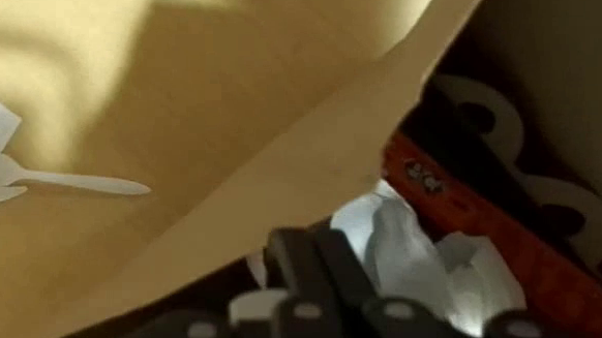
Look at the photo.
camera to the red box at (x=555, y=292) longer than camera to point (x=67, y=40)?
No.

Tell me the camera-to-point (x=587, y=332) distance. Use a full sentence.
From the lens, point (x=587, y=332) is about 36.2cm away.

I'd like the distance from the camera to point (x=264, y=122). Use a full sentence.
Measured from the camera, point (x=264, y=122) is 55.4cm away.

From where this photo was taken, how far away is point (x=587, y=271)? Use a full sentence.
Point (x=587, y=271) sits 36.5cm from the camera.

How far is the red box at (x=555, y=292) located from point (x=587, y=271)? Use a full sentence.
distance from the red box at (x=555, y=292) to point (x=587, y=271) is roughly 1.9cm

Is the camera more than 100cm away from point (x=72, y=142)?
No.

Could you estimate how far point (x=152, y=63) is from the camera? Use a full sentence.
The camera sees point (x=152, y=63) at a depth of 54.8cm.

